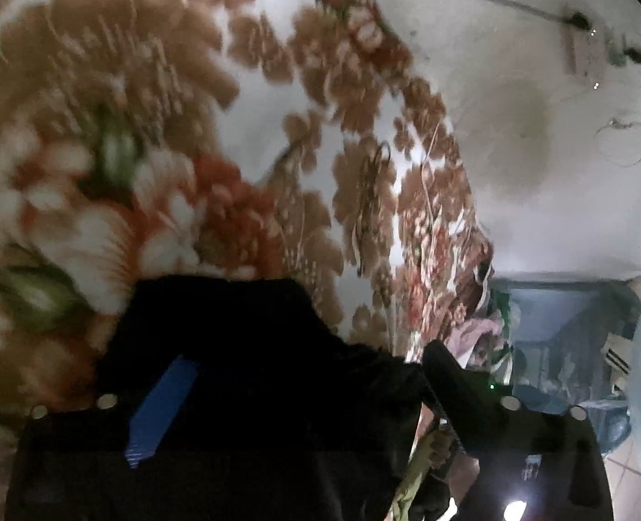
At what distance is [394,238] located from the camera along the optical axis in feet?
1.671

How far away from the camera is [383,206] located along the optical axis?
0.464 m

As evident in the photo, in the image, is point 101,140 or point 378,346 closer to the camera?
point 101,140

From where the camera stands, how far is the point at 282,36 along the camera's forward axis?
225 mm

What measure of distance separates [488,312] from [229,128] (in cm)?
145.4

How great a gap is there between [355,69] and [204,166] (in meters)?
0.276

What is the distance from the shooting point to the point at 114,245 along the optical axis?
12.9 cm

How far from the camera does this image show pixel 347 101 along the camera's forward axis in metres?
0.329

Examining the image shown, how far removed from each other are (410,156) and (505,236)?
2.369 feet

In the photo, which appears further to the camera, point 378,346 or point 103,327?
point 378,346

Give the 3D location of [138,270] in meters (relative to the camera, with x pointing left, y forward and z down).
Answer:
(0.108, 0.142, 0.005)

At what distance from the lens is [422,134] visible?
1.669ft

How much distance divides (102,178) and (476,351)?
4.986 ft

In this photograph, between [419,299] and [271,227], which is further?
[419,299]

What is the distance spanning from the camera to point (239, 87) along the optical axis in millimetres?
199

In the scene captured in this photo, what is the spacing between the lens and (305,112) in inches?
10.25

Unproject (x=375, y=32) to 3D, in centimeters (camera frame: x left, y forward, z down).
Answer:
(-9.0, 32.1, -35.3)

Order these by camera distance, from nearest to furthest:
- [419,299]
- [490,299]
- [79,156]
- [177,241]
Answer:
[79,156] → [177,241] → [419,299] → [490,299]

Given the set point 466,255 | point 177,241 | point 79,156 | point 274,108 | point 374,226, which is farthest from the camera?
point 466,255

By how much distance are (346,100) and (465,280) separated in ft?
3.062

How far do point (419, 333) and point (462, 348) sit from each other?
1.973ft

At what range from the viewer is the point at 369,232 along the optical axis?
0.419 m

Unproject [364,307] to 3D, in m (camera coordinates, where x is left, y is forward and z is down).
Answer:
(-0.066, 0.404, 0.069)
